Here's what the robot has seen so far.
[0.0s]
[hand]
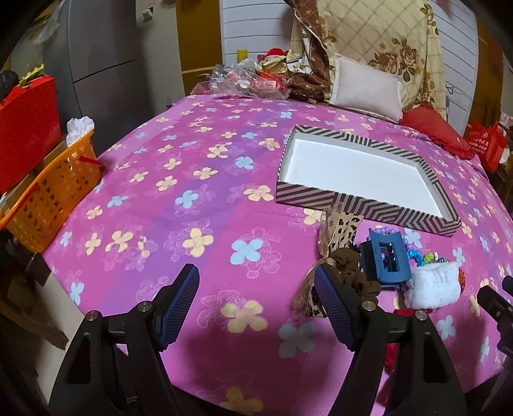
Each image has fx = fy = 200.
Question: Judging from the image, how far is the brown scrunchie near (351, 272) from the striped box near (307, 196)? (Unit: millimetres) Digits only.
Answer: 120

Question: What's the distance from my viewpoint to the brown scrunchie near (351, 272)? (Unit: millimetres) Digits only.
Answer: 169

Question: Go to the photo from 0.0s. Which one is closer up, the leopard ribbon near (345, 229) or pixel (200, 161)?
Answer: leopard ribbon near (345, 229)

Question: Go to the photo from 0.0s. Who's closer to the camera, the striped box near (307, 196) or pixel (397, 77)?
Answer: striped box near (307, 196)

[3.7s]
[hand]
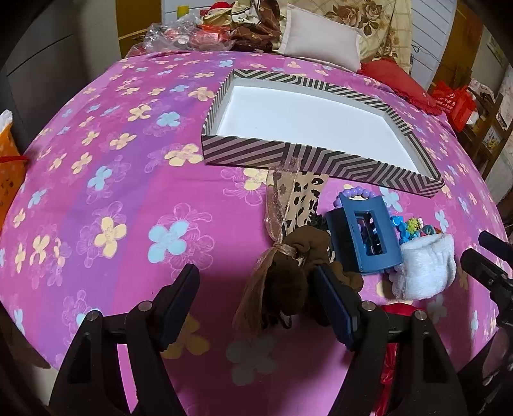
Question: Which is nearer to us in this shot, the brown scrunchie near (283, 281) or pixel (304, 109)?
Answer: brown scrunchie near (283, 281)

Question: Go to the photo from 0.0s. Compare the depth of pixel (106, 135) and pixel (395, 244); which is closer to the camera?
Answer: pixel (395, 244)

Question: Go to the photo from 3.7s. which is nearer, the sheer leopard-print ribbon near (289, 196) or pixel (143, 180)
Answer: sheer leopard-print ribbon near (289, 196)

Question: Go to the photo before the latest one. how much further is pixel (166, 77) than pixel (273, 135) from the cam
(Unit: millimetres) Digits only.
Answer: 723

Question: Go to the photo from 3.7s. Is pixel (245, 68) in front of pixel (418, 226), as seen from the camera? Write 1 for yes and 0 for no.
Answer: 0

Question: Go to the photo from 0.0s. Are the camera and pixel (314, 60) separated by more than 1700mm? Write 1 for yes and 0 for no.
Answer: 0

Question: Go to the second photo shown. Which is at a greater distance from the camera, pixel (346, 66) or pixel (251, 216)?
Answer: pixel (346, 66)

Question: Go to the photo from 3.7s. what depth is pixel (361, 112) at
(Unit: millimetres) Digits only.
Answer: 318

